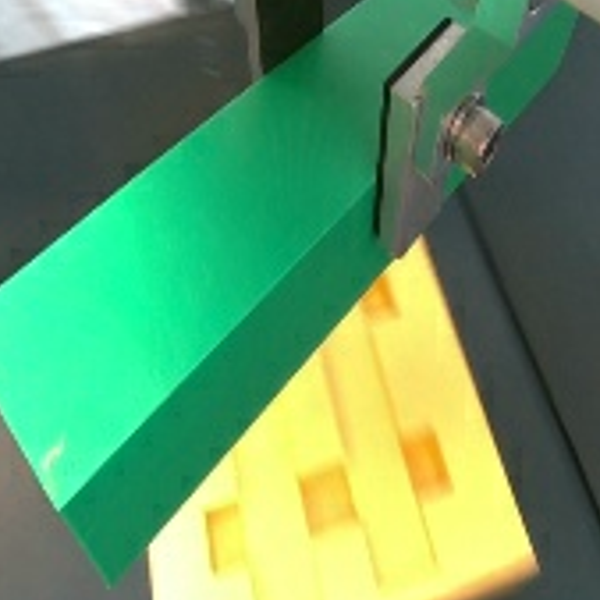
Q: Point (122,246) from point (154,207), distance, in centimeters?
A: 1.1
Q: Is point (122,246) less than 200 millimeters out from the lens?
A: yes
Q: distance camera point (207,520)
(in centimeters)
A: 35.7
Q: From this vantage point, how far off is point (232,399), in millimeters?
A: 122
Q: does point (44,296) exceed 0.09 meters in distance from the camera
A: yes
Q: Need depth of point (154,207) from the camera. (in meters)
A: 0.131
